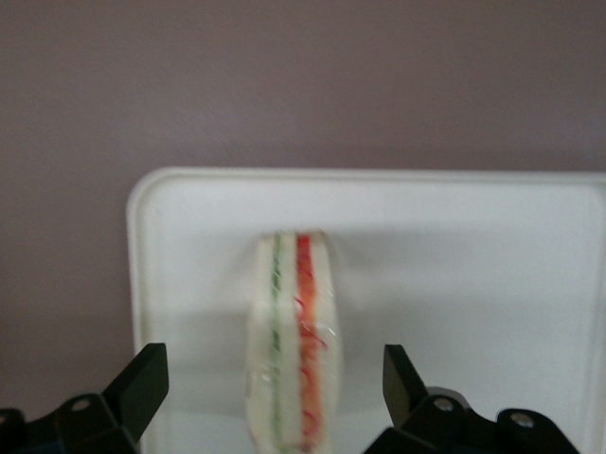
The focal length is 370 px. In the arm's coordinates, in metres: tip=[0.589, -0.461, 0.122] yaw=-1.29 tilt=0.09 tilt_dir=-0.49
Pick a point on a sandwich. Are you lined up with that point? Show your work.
Sandwich: pixel (294, 340)
Where the gripper would land: (278, 317)
Offset right in the picture ≈ 0.009 m
Offset up in the picture ≈ -0.012 m
Picture right, in the arm's axes = (cos(yaw), sin(yaw)) = (cos(-1.29), sin(-1.29)) = (0.277, -0.961)
Picture up, in the arm's axes = (-sin(yaw), cos(yaw)) = (0.961, 0.277)
Move = offset right × picture right + offset up × picture up = 0.009 × (0.277, -0.961) + (-0.012) × (0.961, 0.277) = (-0.009, -0.012) m
New position = tip + move = (0.589, -0.461) + (-0.009, -0.012) = (0.580, -0.473) m
Length of the move = √((-0.009)² + (-0.012)²) = 0.015 m
Lined up (within 0.02 m)? 0.015 < 0.02, so yes
